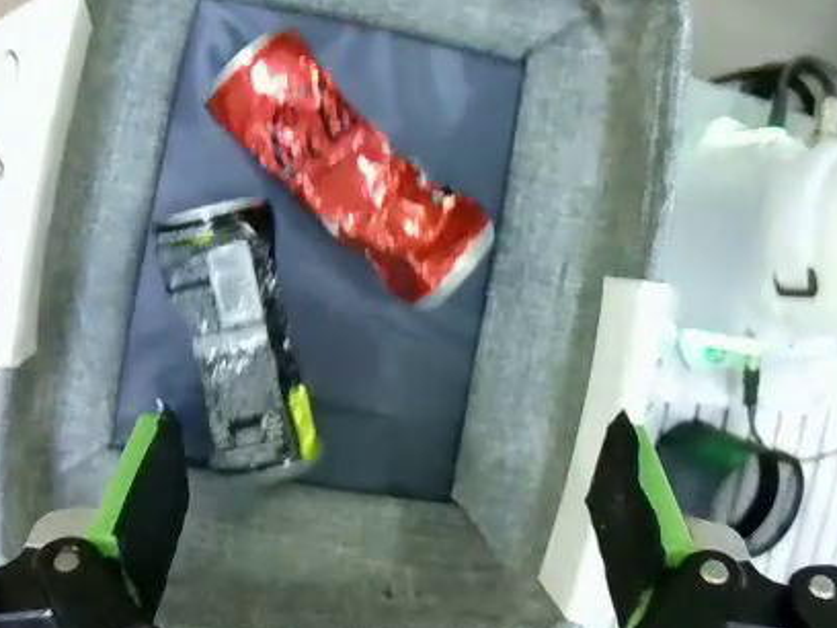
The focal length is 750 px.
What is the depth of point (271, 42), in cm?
28.4
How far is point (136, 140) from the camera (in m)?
0.309
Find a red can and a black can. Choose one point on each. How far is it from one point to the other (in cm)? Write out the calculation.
Red can: pixel (351, 165), depth ≈ 29.4 cm
Black can: pixel (234, 339), depth ≈ 28.5 cm
Offset across the image ≈ 8.2 cm
Depth offset = 29.4 - 28.5 = 0.9 cm
Straight-line distance = √(offset across the image² + depth offset²) = √(8.2² + 0.9²) = 8.2 cm
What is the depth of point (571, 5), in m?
0.309
